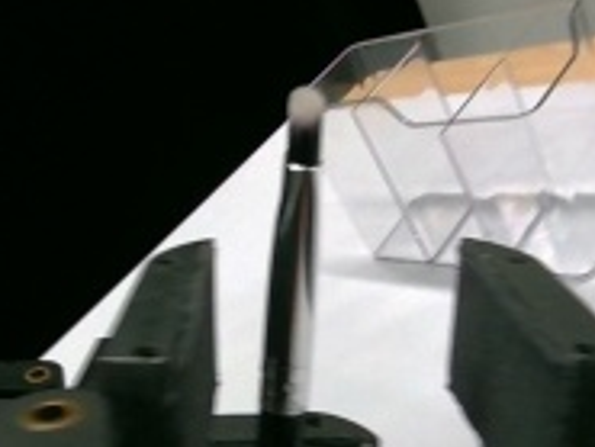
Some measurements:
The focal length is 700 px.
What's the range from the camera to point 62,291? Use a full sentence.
The camera sees point 62,291 at a depth of 114 centimetres.

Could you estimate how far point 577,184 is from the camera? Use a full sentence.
The depth of point 577,184 is 29 centimetres.

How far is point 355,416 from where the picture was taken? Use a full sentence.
Point 355,416 is at a depth of 30 centimetres.

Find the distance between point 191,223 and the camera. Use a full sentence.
Seen from the camera, point 191,223 lies at a depth of 55 centimetres.

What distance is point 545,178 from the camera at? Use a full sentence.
The camera sees point 545,178 at a depth of 28 centimetres.

